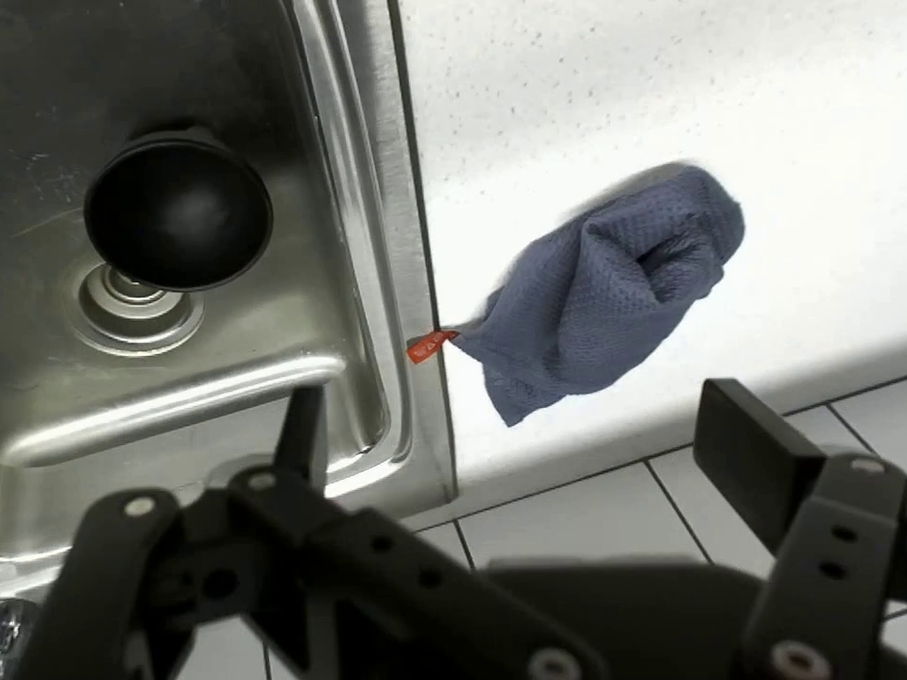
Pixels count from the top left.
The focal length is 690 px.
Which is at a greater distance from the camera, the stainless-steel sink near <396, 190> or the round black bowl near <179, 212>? the round black bowl
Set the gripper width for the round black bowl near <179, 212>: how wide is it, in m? roughly 0.118 m
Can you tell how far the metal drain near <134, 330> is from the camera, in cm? roughly 61.4 cm
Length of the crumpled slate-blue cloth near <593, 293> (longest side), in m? roughly 0.214 m
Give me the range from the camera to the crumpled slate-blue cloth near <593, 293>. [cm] roughly 44.7 cm
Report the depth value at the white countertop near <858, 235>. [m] roughly 0.545 m
